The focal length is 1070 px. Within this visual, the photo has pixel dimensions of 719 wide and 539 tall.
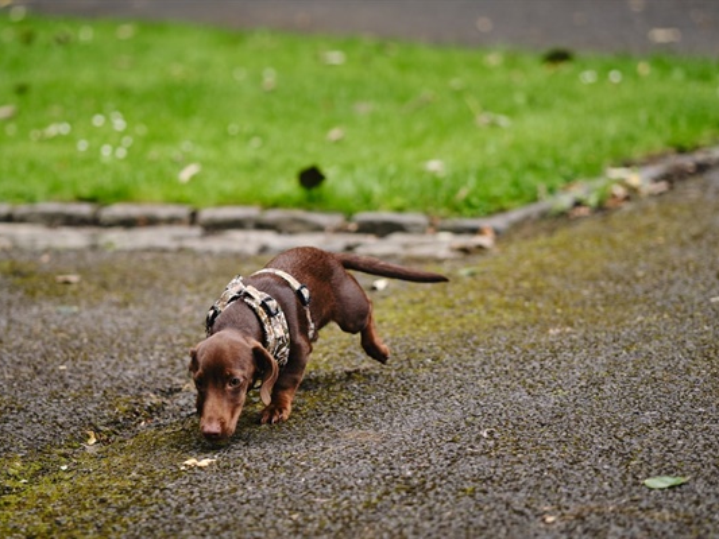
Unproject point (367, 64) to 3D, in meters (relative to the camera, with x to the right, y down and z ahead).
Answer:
(0.07, -1.66, 8.62)

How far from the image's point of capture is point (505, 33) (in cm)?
946

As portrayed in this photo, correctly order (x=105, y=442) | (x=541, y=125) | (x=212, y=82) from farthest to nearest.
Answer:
(x=212, y=82)
(x=541, y=125)
(x=105, y=442)

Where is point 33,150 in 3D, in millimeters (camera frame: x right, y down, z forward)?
(-2150, -786, 7053)

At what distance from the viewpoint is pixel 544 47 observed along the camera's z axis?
886cm

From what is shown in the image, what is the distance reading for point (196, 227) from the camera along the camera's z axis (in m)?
6.08

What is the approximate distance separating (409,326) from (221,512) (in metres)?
1.69

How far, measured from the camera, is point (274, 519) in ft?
9.80

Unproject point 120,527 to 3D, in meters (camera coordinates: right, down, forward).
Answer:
(-0.67, 0.73, 3.00)

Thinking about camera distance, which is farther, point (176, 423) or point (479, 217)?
point (479, 217)

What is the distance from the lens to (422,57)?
28.5 ft

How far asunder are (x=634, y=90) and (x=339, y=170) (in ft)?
8.21

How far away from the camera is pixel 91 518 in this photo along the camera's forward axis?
3.07 m

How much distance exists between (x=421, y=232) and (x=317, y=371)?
1858 mm

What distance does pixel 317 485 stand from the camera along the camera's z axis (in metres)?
3.17

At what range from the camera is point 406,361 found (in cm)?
415

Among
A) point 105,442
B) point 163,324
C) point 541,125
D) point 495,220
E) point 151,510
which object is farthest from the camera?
point 541,125

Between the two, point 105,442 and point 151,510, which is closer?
point 151,510

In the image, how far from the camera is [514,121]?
7.15m

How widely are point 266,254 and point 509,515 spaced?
299 centimetres

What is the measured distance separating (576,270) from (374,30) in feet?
17.2

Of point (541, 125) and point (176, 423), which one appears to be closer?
point (176, 423)

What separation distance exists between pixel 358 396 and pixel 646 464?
112cm
